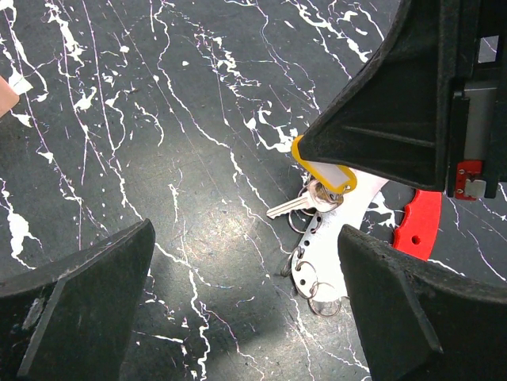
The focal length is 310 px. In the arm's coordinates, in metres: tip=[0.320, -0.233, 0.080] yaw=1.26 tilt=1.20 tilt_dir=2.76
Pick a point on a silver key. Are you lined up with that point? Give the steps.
Silver key: at (309, 200)
Going straight down, the gripper lands at: (229, 251)
Gap right in the image: about 0.054 m
Gap up in the image: about 0.035 m
Image right, in the arm's axes = (cos(yaw), sin(yaw)) = (cos(1.26), sin(1.26)) = (0.306, 0.952)
Image up, in the arm's axes = (-sin(yaw), cos(yaw)) = (-0.952, 0.306)
Move = gap right * image right + gap up * image up = 0.054 * (0.306, 0.952) + 0.035 * (-0.952, 0.306) = (-0.017, 0.062) m
Goal = tip + move = (0.320, -0.233) + (-0.017, 0.062) = (0.303, -0.171) m
Distance to move = sqrt((-0.017)^2 + 0.062^2) = 0.064 m
Lined up (within 0.02 m)? 0.064 >= 0.02, so no
